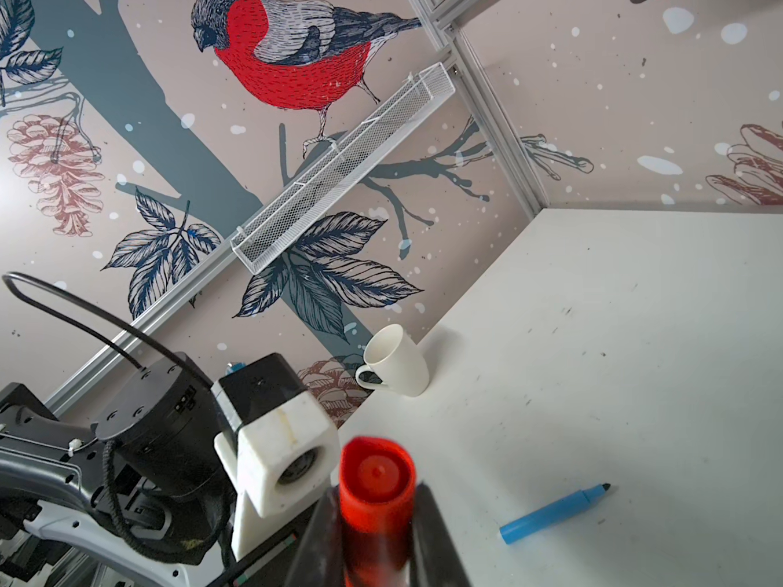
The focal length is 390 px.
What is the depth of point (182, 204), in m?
0.648
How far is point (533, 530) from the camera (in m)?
0.401
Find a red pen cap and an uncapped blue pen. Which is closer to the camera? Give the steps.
Red pen cap: pixel (376, 499), depth ≈ 7.2 cm
Uncapped blue pen: pixel (553, 515), depth ≈ 39.4 cm
Depths: 7.2 < 39.4
Closer to the camera: red pen cap
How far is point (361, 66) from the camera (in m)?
0.712
